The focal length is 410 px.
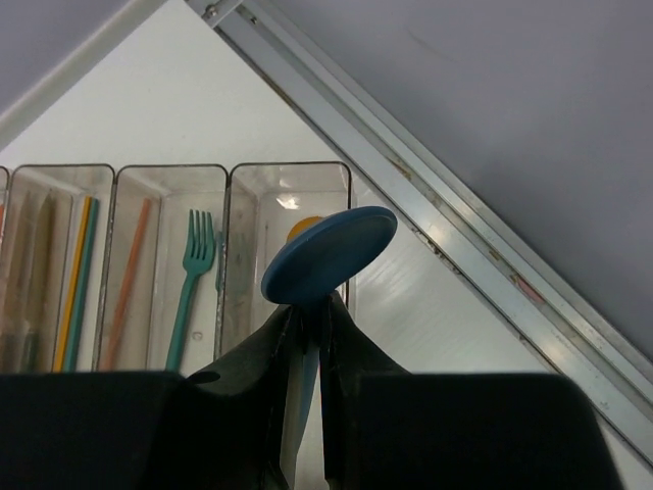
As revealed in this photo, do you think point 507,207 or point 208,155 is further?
point 208,155

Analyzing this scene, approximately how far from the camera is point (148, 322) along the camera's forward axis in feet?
1.017

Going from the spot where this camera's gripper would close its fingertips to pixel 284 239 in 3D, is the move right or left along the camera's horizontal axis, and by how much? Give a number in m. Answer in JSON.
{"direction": "left", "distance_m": 0.029}

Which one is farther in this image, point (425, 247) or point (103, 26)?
point (103, 26)

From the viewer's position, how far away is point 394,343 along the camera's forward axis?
11.37 inches

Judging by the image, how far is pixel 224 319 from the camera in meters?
0.251

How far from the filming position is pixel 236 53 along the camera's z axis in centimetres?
35.4

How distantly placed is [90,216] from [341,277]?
0.934ft

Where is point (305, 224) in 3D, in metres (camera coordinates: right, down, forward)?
(-0.017, -0.018, 0.307)

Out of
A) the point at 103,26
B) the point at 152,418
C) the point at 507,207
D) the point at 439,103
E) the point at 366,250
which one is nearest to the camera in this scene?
the point at 152,418

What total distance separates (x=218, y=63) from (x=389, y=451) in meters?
0.375

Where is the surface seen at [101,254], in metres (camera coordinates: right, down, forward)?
(-0.184, 0.005, 0.325)

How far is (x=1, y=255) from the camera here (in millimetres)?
331

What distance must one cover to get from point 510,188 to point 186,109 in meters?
0.266

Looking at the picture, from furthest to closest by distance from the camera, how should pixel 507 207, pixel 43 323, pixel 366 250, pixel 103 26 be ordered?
pixel 103 26
pixel 43 323
pixel 507 207
pixel 366 250

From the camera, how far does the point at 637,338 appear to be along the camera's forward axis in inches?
10.87

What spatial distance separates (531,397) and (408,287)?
10.47 inches

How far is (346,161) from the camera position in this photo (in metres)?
0.328

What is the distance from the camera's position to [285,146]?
1.055 ft

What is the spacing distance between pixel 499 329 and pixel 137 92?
0.355 m

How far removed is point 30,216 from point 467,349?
36.3cm

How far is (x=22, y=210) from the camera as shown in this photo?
13.03 inches

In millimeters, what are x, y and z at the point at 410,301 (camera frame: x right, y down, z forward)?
(60, 39, 293)

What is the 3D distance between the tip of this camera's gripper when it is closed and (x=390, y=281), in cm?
15.6

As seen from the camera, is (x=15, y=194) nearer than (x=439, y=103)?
No

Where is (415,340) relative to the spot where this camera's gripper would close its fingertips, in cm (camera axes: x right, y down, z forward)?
(6.8, 4.7, 13.8)

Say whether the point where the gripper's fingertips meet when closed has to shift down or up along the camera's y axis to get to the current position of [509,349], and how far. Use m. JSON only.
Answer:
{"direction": "down", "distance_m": 0.051}
